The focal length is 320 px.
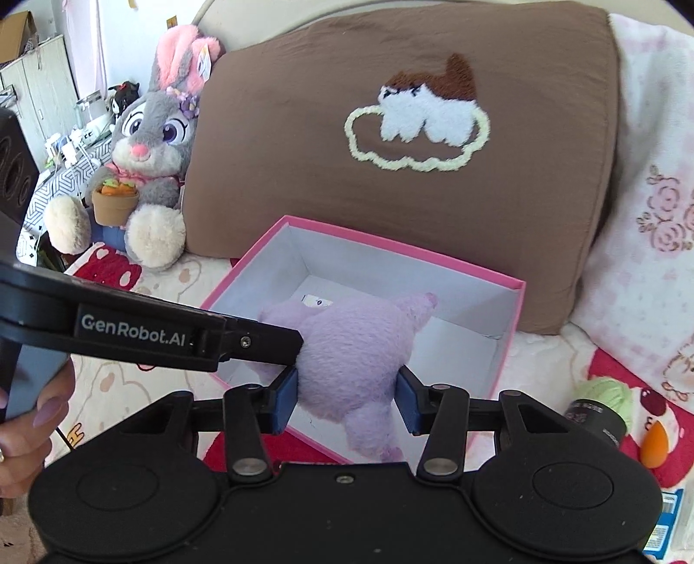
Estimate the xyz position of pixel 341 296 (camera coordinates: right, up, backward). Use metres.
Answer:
(-0.003, 0.005, -0.427)

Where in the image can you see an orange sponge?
(656,444)

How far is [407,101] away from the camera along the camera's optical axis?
0.258m

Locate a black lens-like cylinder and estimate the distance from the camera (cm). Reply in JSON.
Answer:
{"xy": [594, 416], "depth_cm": 21.1}

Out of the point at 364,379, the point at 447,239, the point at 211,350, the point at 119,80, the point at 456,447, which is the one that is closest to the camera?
the point at 456,447

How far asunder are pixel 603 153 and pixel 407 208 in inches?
8.03

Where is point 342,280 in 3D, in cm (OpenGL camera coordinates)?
(-0.1, 2.6, -42.7)

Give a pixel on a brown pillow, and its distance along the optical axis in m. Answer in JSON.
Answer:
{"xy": [390, 182], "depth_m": 0.307}

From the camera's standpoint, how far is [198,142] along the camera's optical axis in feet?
1.511

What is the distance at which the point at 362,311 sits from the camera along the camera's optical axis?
14.1 centimetres

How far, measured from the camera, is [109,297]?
0.071 meters

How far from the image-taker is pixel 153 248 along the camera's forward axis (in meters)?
0.484

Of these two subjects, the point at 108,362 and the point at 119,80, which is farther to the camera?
the point at 119,80

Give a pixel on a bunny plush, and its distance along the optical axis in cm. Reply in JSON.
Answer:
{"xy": [147, 143], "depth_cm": 44.2}

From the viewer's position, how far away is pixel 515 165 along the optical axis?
23.0cm

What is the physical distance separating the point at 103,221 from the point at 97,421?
1.102 feet

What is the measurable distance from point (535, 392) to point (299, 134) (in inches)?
15.70

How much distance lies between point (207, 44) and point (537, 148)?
588 millimetres

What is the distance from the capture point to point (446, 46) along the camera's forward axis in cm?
21.8

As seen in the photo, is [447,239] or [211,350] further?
[447,239]

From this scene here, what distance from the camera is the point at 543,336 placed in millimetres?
336
